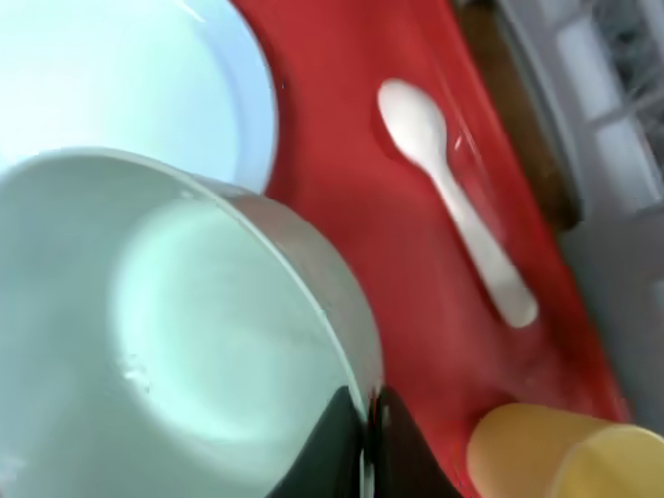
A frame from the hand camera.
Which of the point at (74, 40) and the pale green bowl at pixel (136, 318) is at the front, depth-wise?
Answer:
the pale green bowl at pixel (136, 318)
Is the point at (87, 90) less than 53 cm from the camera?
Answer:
yes
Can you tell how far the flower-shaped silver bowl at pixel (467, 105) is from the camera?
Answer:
not in view
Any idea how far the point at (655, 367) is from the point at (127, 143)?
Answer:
30.0 cm
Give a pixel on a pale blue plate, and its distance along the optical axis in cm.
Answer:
(80, 69), 22.6 cm
